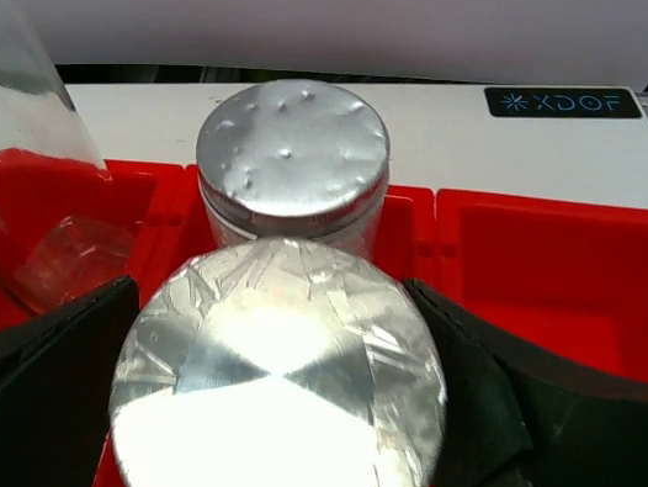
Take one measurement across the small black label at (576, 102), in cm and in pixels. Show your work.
Physical size ≈ 11.1 cm
Edges: (487, 102), (636, 103)
Apparent size = √((636 - 487)² + (103 - 102)²) = 149 px
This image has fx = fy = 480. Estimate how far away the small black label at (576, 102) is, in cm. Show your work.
Depth = focal length · physical size / apparent size = 480 · 11.1 / 149 = 35.8 cm
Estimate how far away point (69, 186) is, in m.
0.241
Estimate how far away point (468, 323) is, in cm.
10.4
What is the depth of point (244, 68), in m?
0.428
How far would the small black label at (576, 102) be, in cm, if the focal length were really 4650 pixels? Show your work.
Depth = focal length · physical size / apparent size = 4650 · 11.1 / 149 = 346.4 cm
